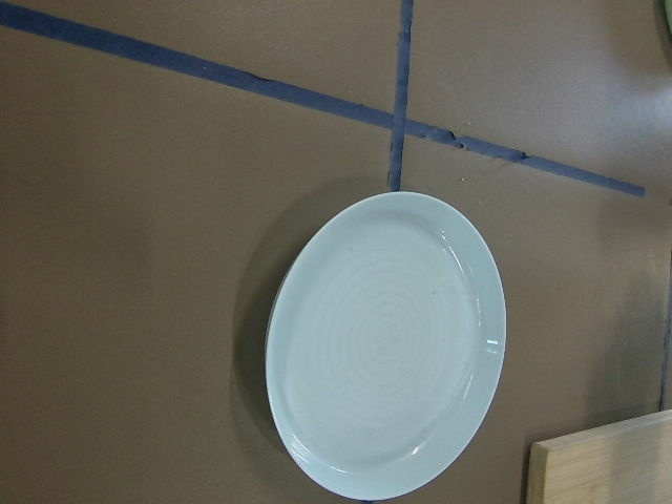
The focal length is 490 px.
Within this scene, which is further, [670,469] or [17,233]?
[670,469]

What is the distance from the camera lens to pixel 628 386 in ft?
1.62

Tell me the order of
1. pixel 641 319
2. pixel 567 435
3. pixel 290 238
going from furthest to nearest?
pixel 641 319, pixel 567 435, pixel 290 238

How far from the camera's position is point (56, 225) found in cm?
21.4

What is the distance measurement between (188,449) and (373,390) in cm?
11.7

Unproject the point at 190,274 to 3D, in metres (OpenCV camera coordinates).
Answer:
(-0.074, 0.010, 0.248)

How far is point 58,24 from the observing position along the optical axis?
0.21 meters

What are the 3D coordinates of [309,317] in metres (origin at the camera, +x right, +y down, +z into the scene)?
(-0.016, 0.036, 0.282)

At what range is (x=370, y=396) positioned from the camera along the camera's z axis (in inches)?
12.19

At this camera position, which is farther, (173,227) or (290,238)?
(290,238)

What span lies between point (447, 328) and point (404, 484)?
0.350 feet

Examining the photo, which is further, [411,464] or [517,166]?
[517,166]

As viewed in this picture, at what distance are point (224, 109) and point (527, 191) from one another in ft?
0.83

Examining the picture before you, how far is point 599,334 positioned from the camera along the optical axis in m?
0.46

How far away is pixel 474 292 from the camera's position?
0.35 metres

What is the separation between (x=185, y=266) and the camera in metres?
0.25

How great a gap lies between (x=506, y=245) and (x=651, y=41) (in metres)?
0.30

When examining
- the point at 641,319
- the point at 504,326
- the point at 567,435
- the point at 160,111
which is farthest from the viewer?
the point at 641,319

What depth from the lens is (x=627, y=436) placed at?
464 millimetres

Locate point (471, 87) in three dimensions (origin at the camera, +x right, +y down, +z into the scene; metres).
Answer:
(0.098, -0.121, 0.352)

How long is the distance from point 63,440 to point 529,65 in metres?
0.40

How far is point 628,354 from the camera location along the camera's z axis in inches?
19.25

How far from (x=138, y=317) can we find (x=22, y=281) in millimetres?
51
